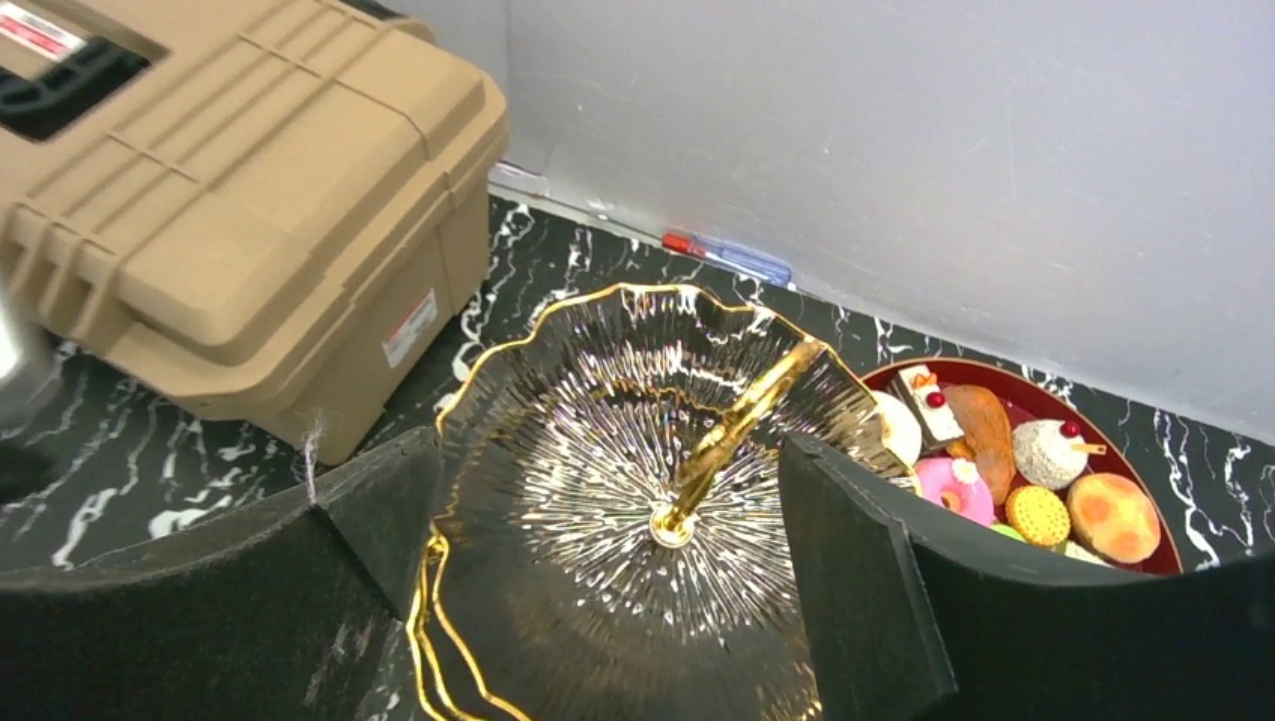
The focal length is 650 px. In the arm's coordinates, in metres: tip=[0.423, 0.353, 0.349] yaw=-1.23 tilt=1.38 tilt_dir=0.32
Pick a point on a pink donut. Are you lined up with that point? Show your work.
Pink donut: at (953, 487)
Spot straight below the gripper: (586, 557)
Error right in the image: about 0.276 m
Error up in the image: about 0.094 m
Image right, in the arm's axes = (cos(yaw), sin(yaw)) = (cos(-1.23), sin(-1.23)) = (0.334, -0.942)
Image up, in the arm's axes = (-sin(yaw), cos(yaw)) = (0.942, 0.334)
Move = error right * image right + error up * image up = 0.276 * (0.334, -0.942) + 0.094 * (0.942, 0.334) = (0.181, -0.229) m
New position = tip + move = (0.423, 0.353) + (0.181, -0.229) = (0.604, 0.124) m
Length of the move = sqrt(0.181^2 + (-0.229)^2) = 0.292 m
Lined up (within 0.02 m)? 0.292 >= 0.02, so no
